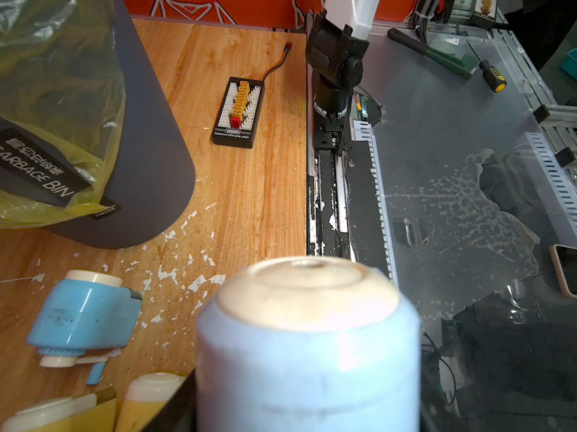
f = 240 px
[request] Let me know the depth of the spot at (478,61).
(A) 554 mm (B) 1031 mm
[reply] A
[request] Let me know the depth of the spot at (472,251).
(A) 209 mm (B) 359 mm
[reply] B
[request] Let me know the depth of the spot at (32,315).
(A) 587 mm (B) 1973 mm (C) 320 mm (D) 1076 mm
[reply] C
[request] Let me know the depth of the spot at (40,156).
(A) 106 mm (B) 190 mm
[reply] B
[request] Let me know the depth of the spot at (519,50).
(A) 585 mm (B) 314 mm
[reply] A
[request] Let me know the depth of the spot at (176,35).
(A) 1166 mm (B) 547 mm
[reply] B
